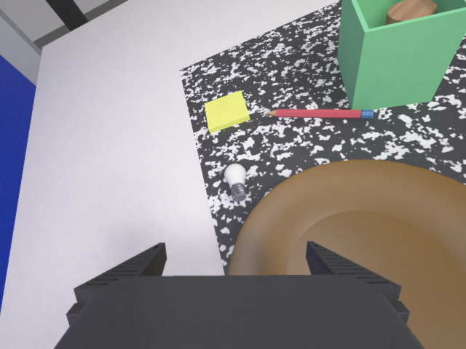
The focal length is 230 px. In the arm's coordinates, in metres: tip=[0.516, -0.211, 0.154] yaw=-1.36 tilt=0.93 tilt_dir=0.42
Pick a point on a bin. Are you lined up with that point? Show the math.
Bin: at (396, 52)
Spot straight below the gripper: (256, 270)
Error right in the picture ≈ 0.141 m
Error up in the picture ≈ 0.157 m
Picture right, in the arm's axes = (cos(yaw), sin(yaw)) = (cos(-1.36), sin(-1.36)) = (0.209, -0.978)
Picture up, in the arm's axes = (-sin(yaw), cos(yaw)) = (0.978, 0.209)
Move = error right × picture right + error up × picture up = 0.141 × (0.209, -0.978) + 0.157 × (0.978, 0.209) = (0.183, -0.105) m
Target = tip + move = (0.516, -0.211) + (0.183, -0.105) = (0.699, -0.316) m
Distance to move = √(0.183² + (-0.105)²) = 0.211 m
Lined up (within 0.02 m)? 0.211 ≥ 0.02, so no
